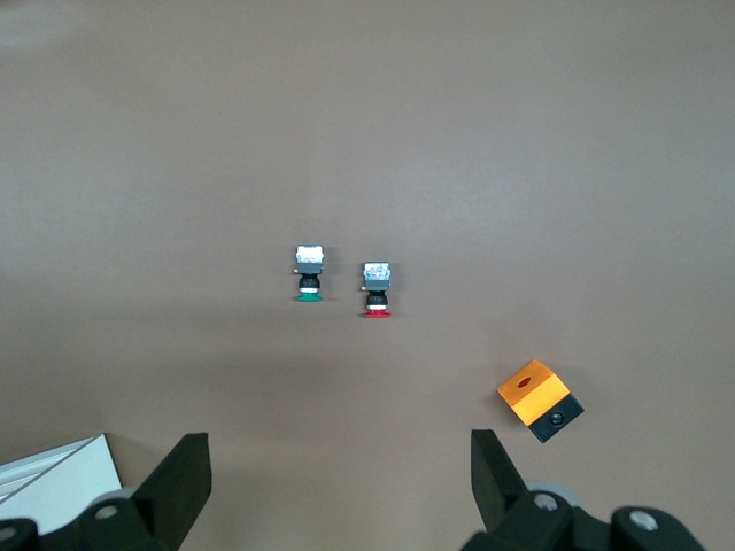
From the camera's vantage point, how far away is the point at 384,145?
61.9 cm

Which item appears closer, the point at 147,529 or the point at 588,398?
the point at 147,529

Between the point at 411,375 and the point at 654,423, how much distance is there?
0.36 m

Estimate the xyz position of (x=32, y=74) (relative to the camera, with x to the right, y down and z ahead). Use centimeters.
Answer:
(-47.6, -28.7, 62.2)

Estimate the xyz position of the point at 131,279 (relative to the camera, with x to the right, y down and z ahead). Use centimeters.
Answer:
(-34.9, 0.3, 64.6)

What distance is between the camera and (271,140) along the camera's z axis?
0.62 metres

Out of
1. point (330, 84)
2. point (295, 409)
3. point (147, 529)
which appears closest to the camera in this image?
point (147, 529)

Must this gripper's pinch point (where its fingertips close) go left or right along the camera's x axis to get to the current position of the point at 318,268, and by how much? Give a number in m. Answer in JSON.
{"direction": "left", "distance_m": 0.060}

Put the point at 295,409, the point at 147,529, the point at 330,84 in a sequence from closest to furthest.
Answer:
the point at 147,529 → the point at 330,84 → the point at 295,409

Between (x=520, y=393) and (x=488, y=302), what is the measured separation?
0.13 m

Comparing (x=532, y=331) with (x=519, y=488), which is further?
(x=532, y=331)

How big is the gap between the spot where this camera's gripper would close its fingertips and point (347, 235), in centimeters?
48.4

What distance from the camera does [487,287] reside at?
0.64 metres

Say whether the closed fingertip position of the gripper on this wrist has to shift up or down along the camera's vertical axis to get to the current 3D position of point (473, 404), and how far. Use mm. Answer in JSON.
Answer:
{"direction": "down", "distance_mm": 127}

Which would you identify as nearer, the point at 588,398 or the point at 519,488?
the point at 519,488

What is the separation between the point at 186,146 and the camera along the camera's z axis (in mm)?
626

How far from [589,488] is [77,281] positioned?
0.82 metres

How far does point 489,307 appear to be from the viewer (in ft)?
2.09

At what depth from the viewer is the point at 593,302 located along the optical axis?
2.077 feet

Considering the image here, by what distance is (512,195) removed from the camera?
2.041 feet

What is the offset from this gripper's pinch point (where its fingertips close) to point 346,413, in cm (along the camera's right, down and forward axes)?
(-2.5, 14.2, 49.3)

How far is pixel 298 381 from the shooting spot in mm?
654

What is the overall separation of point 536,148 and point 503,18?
18.1cm

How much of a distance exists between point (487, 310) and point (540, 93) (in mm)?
310

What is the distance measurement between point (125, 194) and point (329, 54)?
0.35 m

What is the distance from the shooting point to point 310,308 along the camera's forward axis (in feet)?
2.11

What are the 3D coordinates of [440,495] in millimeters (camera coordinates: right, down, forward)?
(106, 329, 666)
